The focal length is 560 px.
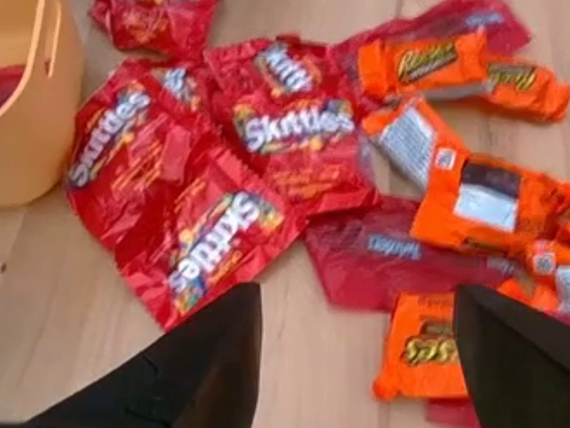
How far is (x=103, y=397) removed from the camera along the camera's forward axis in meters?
0.063

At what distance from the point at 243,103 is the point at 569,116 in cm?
18.1

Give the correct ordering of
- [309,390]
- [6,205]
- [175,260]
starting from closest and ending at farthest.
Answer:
[309,390] → [175,260] → [6,205]

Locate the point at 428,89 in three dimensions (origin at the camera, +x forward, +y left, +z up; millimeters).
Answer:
(300, -78, 68)

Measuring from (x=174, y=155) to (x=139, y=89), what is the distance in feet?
0.144

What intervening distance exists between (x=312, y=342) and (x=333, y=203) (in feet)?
0.219

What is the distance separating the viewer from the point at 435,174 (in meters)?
0.264

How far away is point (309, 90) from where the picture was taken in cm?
29.7

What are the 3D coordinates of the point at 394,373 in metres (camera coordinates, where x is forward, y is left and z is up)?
(0.236, -0.047, -0.068)

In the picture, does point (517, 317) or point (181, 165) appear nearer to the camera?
point (517, 317)

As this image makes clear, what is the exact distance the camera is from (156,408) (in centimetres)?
6.1

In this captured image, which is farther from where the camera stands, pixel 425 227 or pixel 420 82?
pixel 420 82

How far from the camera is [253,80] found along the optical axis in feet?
1.022

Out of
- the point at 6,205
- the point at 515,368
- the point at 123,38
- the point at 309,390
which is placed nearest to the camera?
the point at 515,368

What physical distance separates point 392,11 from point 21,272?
0.258m

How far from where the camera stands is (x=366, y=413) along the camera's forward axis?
244mm

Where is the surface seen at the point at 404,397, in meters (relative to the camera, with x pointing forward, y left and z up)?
(0.238, -0.051, -0.079)

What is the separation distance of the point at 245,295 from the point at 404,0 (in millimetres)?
302

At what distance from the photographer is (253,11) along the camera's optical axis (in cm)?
35.2

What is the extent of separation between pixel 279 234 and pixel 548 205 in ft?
0.426

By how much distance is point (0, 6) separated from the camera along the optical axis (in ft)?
1.073

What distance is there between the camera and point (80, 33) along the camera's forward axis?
35.0 cm

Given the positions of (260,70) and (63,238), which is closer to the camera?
(63,238)
